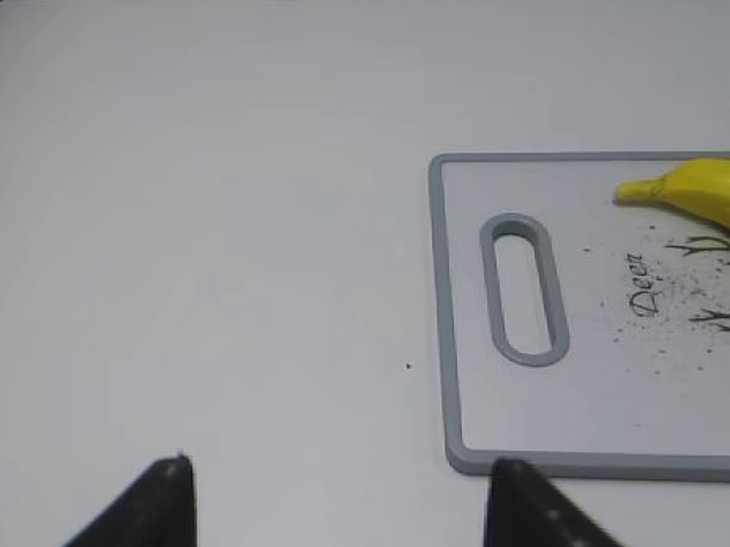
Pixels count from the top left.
Q1. How wide is the handle seen at (519, 224) from the gripper's point of view? Reply in plain English.
A1. The true width of the handle seen at (519, 224) is 40 mm.

Q2. Measure the straight-line distance from the banana seen at (729, 193) to the cutting board seen at (599, 358). Reply in plain English.
A2. Going straight from the banana seen at (729, 193) to the cutting board seen at (599, 358) covers 128 mm.

Q3. Estimate the distance between the camera and the handle seen at (519, 224). Reply in plain English.
A3. Along the camera's viewing axis, the handle seen at (519, 224) is 465 mm out.

